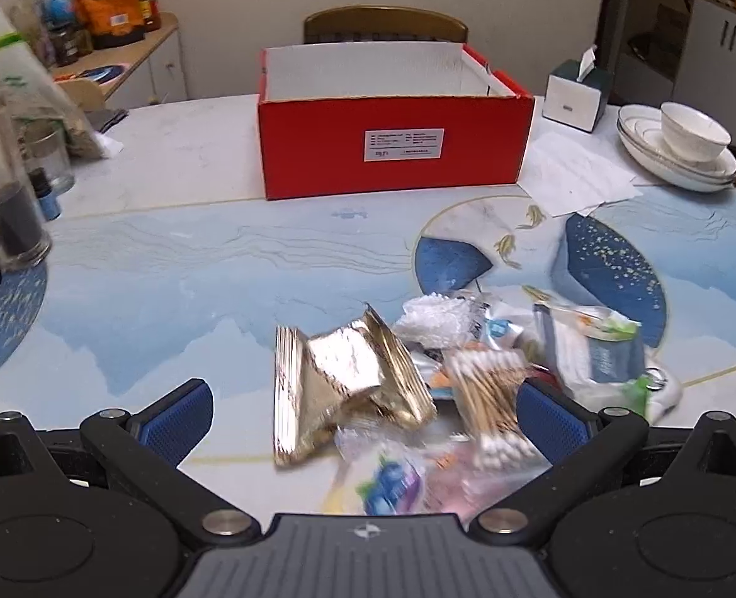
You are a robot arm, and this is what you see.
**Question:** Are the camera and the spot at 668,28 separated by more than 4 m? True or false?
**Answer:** false

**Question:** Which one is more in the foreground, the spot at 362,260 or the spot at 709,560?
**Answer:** the spot at 709,560

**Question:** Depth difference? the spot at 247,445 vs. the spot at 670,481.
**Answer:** 0.220 m

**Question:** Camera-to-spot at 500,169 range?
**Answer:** 0.492 m

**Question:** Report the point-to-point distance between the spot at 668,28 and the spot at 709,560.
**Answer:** 3.124 m

